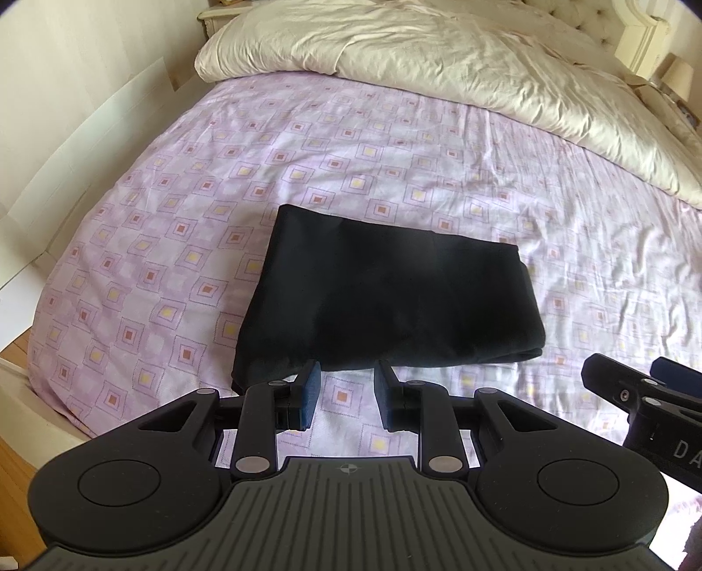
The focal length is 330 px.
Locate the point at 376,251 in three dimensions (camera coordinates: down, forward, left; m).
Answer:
(-0.047, 0.368, -0.033)

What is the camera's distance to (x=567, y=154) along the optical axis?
55.4 centimetres

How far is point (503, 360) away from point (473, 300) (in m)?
0.077

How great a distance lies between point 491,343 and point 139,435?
1.090 ft

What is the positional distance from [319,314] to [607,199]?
0.637 metres

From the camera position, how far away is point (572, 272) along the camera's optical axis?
1.319ft

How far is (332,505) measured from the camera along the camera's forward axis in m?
0.050

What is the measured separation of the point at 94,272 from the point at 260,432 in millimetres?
438

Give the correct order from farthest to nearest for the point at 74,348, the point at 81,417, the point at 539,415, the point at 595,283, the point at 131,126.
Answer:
the point at 131,126 > the point at 595,283 > the point at 74,348 > the point at 81,417 > the point at 539,415

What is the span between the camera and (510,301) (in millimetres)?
338

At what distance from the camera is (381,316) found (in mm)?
343

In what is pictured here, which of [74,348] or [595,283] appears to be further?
[595,283]

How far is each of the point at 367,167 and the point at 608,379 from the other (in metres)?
0.440

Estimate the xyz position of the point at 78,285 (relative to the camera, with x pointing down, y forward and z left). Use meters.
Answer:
(-0.011, 0.344, 0.377)

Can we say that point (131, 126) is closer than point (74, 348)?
No

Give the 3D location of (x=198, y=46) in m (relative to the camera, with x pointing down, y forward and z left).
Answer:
(-1.346, 1.263, 0.811)

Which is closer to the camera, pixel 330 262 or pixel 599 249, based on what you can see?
pixel 330 262

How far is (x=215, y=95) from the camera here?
1.967 ft

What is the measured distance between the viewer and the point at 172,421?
8.0cm

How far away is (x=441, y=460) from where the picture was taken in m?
0.062

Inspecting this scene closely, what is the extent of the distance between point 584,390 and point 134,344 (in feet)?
1.830

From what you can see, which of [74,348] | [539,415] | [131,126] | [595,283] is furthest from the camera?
[131,126]

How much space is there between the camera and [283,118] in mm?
530
